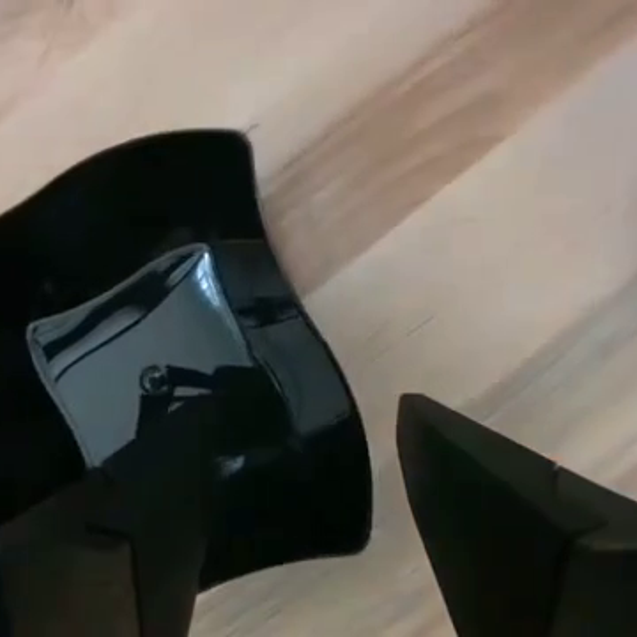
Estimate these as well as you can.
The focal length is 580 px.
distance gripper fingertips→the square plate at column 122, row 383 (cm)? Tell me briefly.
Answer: 4 centimetres, roughly.
